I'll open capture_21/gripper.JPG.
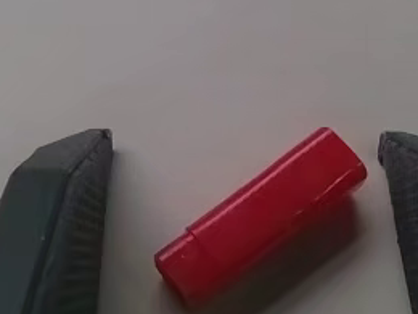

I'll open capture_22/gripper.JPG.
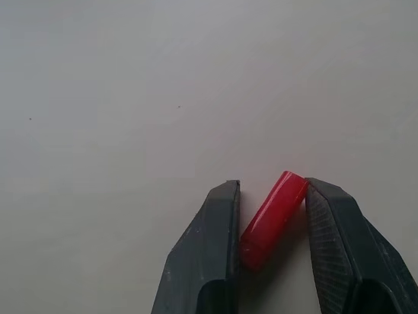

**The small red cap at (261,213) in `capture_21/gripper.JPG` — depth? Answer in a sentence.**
Seen from the camera, the small red cap at (261,213) in `capture_21/gripper.JPG` lies at a depth of 3.5 inches.

